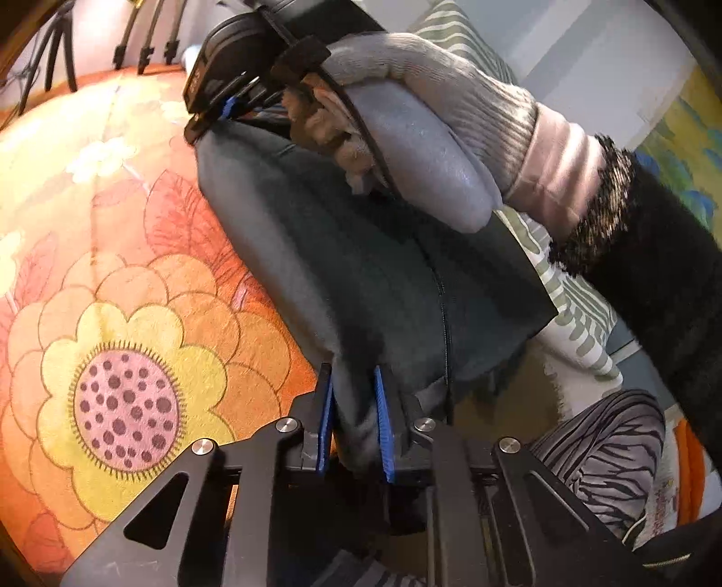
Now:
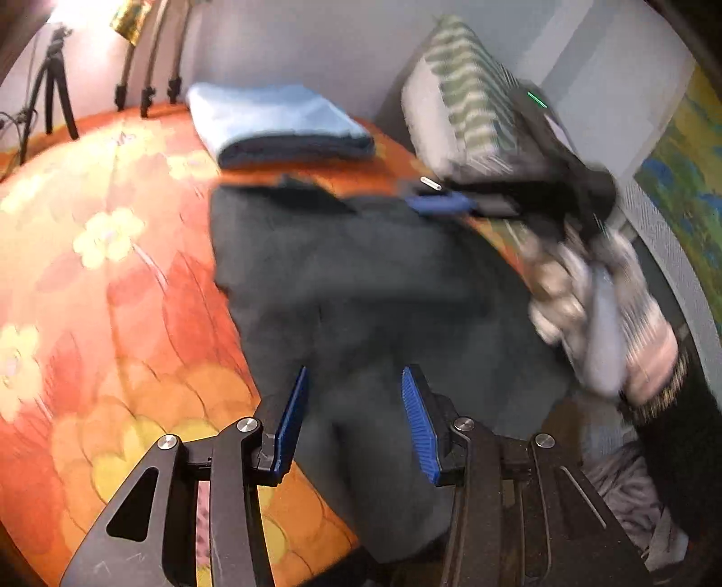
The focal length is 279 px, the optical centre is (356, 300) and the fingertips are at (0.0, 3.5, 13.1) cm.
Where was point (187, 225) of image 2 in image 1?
[176, 151]
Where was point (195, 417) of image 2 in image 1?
[157, 303]
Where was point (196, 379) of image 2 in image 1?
[165, 267]
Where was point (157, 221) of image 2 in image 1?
[147, 147]
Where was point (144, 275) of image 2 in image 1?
[130, 186]
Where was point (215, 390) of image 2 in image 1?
[181, 277]
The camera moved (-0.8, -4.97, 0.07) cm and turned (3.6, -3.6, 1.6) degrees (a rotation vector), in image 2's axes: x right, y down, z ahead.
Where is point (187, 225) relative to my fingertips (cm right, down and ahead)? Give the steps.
Same point in image 1: (176, 151)
Lens distortion: too large to triangulate
Depth by eye ≈ 18.8 cm
Right of the camera ≈ -13.6 cm
Down from the camera ≈ -6.0 cm
From the fingertips = (right, down, depth) - fingertips = (-13.6, -6.0, 18.8) - (0.0, 3.5, 13.1) = (-13.6, -9.5, 5.7) cm
Between the fingers? no
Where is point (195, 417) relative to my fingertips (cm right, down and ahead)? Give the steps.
Same point in image 1: (157, 303)
Lens distortion: too large to triangulate
Depth by eye ≈ 11.7 cm
Right of the camera ≈ -8.3 cm
Down from the camera ≈ 6.1 cm
From the fingertips = (right, down, depth) - fingertips = (-8.3, 6.1, 11.7) - (0.0, 3.5, 13.1) = (-8.3, 2.6, -1.4) cm
Between the fingers? no
